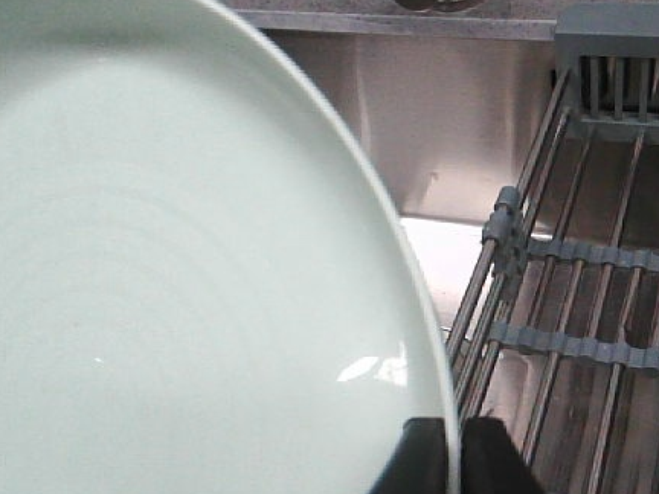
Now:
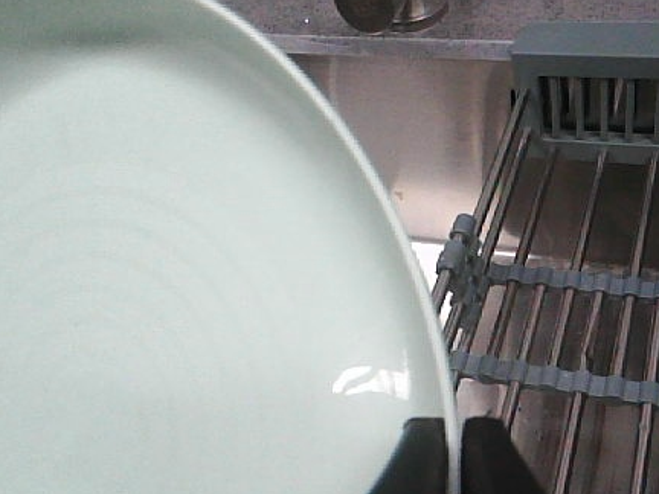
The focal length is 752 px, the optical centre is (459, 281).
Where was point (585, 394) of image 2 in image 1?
[623, 365]
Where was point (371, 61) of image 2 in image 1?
[414, 40]
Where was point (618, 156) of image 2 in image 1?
[656, 137]
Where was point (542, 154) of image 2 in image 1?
[580, 135]
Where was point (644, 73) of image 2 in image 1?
out of view
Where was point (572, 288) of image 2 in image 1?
[611, 264]
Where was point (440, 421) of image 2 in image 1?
on the gripper
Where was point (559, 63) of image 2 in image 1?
[600, 43]
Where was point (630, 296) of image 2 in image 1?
out of view
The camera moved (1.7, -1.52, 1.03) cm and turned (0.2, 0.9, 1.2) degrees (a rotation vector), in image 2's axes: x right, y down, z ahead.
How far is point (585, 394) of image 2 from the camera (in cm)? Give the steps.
Same point in image 1: (623, 365)
Lens distortion: small
With the camera's turn undone = (623, 365) rotated by (-0.2, -0.9, -1.2) degrees = (612, 364)
Disparity in y = 364 - 394 = -30 px
Pixels from centre = 364 - 281 = 83 px
Depth = (focal length * move down - pixels from centre * move ahead) / disparity = (752 * (-1.52) - 83 * 1.03) / (-30) = (-1143.04 - 85.49) / (-30) = -1228.53 / (-30) = 41.0 cm
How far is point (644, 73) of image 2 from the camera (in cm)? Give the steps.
Same point in image 1: out of view, so can't triangulate
Estimated depth ~ 46.4 cm
